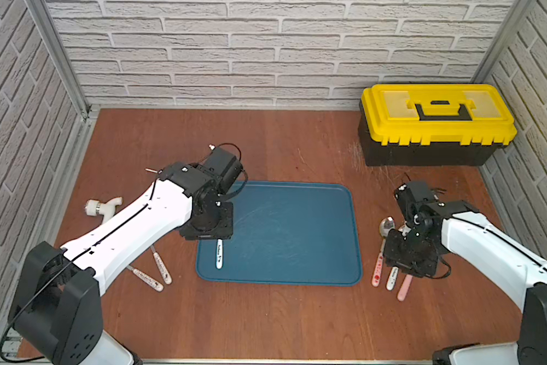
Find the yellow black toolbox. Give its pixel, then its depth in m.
(402, 124), 0.972 m
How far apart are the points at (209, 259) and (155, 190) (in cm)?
40.1
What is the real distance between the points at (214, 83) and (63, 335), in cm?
87.0
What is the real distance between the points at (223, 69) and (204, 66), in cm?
5.8
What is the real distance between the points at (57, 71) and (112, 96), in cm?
17.3
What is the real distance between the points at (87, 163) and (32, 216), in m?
0.192
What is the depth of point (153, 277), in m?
0.890
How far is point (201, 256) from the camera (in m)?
0.919
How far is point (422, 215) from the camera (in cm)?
65.5
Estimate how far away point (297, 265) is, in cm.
91.6
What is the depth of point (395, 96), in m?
1.030
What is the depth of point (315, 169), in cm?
108.8
